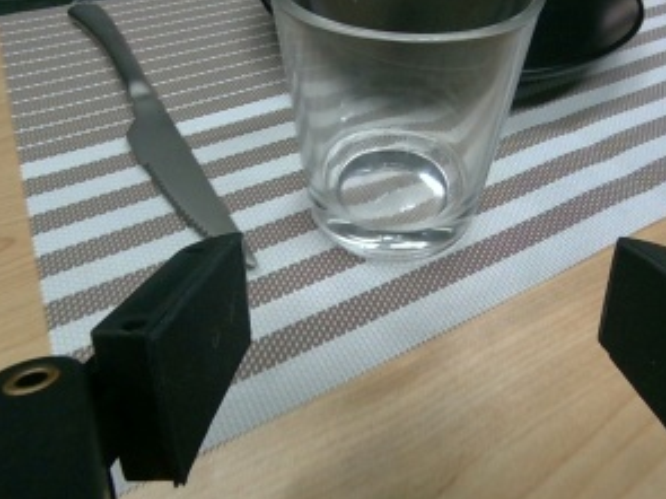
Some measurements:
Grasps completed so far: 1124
**Less than 81 mm between the lens and the spot at pixel 515,357? (Y/N)**
N

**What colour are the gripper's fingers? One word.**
Black

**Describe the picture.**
A clear glass stands on a striped placemat beside a knife and dark dishware on a wooden table, with gripper fingers in the foreground.

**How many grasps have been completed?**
1124 grasps

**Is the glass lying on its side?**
No, the glass is standing upright.

**Which is nearest the camera out of the spot at pixel 208,272 and the black round plate at pixel 581,23?**
That would be the spot at pixel 208,272.

**When you look at this picture and think about how far things are from the camera, which would you say is nearer, the spot at pixel 276,226 or the spot at pixel 531,120?**
The spot at pixel 276,226 is closer.

